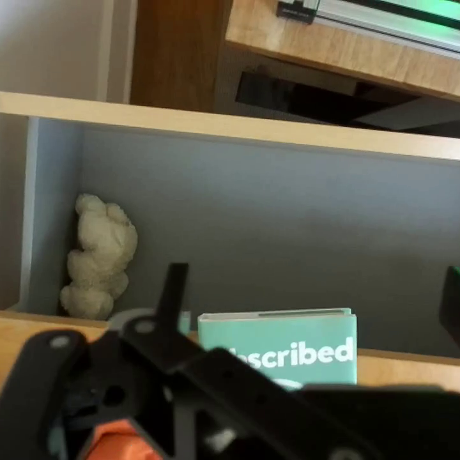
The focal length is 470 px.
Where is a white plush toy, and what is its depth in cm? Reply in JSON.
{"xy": [101, 255], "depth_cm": 66.6}
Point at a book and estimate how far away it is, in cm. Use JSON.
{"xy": [278, 347], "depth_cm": 47.9}
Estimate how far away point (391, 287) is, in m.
0.73
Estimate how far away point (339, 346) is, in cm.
47.6
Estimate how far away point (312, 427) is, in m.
0.07
